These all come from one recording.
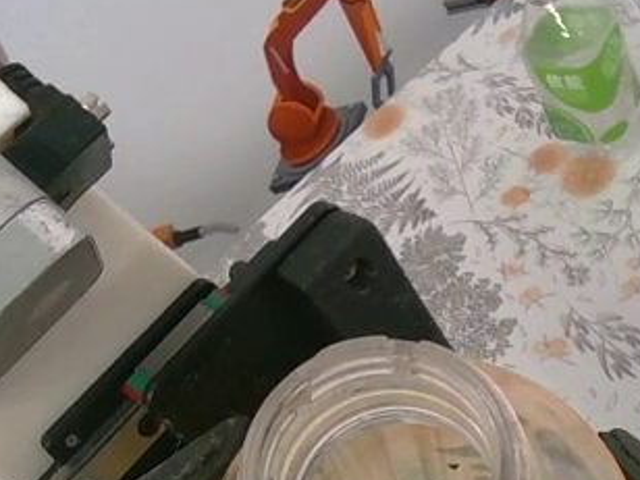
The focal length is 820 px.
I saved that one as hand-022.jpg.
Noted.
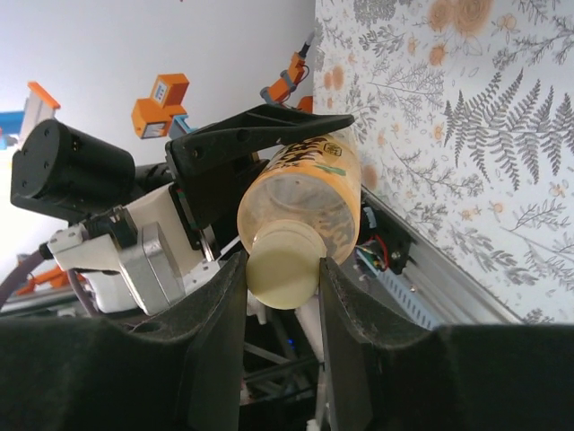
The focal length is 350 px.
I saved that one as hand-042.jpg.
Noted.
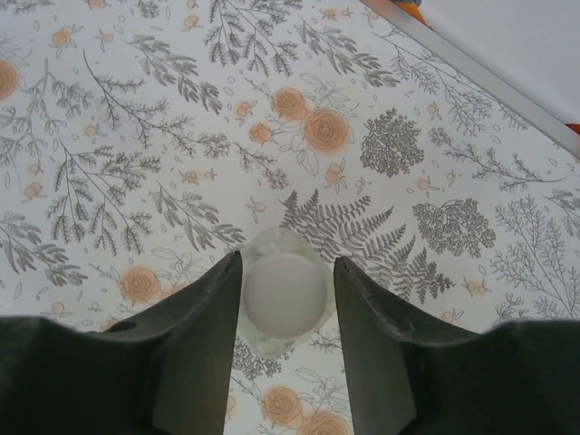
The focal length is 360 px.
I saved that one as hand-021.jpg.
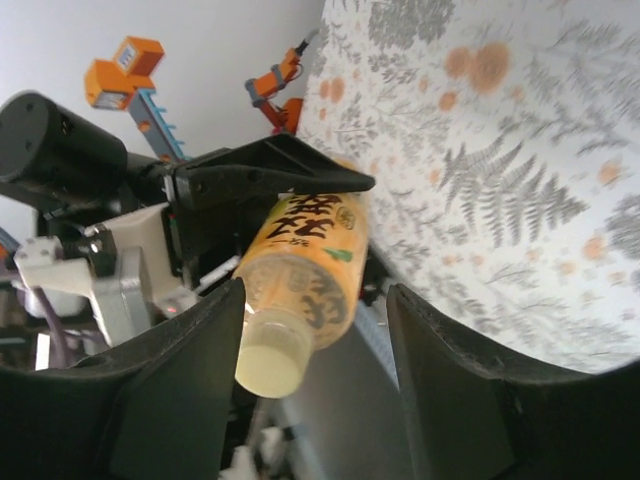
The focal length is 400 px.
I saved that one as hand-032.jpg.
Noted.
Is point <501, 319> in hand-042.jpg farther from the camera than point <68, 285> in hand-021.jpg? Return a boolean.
True
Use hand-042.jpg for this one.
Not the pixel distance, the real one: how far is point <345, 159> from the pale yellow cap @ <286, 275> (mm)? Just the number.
102
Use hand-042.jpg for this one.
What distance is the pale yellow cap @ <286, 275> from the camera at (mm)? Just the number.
141
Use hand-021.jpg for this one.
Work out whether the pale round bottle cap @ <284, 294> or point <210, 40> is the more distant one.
point <210, 40>
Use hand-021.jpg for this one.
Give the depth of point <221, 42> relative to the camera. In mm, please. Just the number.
327
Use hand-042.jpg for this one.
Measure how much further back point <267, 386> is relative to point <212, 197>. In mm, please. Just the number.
2969
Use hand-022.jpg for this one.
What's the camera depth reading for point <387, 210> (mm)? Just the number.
671
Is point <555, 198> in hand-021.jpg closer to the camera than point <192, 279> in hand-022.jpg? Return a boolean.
False
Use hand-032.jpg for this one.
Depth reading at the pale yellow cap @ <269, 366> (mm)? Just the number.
154
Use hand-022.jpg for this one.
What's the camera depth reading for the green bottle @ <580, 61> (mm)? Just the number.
513
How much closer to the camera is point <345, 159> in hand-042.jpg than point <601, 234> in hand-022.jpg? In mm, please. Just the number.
328
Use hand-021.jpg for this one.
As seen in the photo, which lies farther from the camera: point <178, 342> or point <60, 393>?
point <178, 342>
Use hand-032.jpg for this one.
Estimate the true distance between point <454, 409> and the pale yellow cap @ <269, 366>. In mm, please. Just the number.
92
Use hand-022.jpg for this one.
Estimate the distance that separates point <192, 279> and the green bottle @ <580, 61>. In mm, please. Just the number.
398
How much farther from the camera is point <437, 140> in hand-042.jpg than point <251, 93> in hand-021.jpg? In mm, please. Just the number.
78
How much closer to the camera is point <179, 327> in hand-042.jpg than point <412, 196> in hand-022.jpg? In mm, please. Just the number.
594
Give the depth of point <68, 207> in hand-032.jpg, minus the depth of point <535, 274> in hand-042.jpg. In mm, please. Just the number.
-41
